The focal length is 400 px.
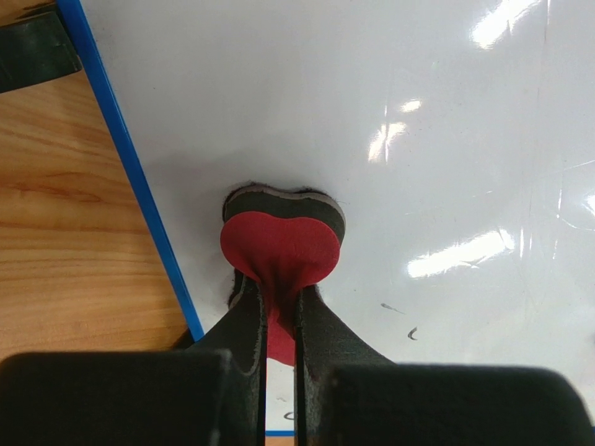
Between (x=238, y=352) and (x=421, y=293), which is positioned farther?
(x=421, y=293)

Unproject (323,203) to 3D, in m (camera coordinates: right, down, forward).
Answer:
(0.008, -0.006, 0.128)

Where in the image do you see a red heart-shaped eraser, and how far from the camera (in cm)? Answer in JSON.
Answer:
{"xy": [282, 243], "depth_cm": 12.0}

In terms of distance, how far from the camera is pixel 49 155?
0.421ft

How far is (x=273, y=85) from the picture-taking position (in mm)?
112

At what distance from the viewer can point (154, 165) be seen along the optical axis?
132 mm

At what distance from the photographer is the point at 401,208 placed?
14.0cm

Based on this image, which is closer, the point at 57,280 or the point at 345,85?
the point at 345,85

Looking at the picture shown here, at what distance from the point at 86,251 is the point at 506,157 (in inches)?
5.91

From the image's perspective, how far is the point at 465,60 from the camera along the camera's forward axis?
0.112 m

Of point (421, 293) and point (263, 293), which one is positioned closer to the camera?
point (263, 293)

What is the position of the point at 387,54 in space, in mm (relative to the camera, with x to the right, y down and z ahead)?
(24, -45, 109)

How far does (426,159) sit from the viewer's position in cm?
12.9

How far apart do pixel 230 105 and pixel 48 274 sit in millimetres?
89

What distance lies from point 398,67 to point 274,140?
1.59 inches

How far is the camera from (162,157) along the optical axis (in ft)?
0.425

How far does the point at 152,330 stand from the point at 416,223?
127mm

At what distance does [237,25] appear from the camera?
10.3cm
